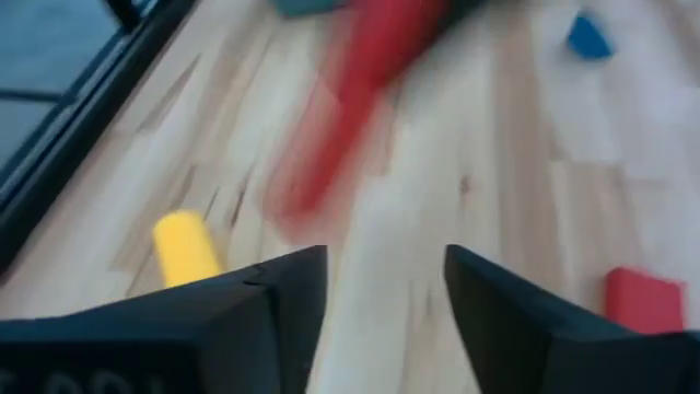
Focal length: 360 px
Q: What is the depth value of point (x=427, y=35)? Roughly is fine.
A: 4 inches
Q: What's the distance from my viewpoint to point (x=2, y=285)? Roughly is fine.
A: 9 inches
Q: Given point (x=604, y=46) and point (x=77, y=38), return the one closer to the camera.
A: point (x=604, y=46)
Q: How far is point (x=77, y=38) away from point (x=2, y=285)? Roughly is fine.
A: 91 inches
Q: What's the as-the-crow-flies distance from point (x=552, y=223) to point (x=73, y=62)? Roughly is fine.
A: 93 inches
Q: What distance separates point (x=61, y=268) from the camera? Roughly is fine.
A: 9 inches
